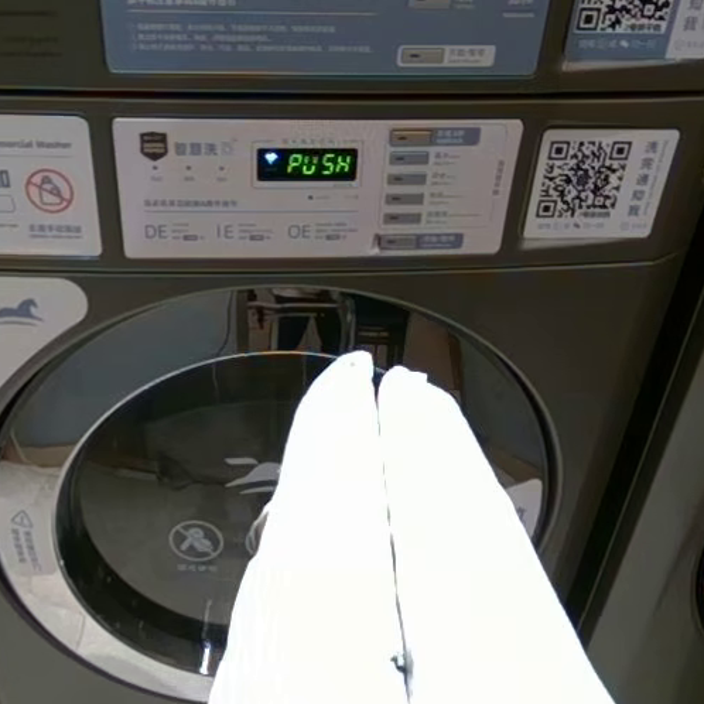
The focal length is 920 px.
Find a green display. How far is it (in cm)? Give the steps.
Pixel: (286, 166)
Edges: (257, 165), (356, 165)
Apparent span = 356 − 257 = 99 px
Physical span ≈ 7.0 cm
Distance from the camera = focal length × physical span ÷ apparent span = 920 × 7.0 ÷ 99 = 65.1 cm
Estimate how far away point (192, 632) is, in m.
1.002
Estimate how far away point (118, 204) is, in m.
0.660
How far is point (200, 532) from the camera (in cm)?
90.0
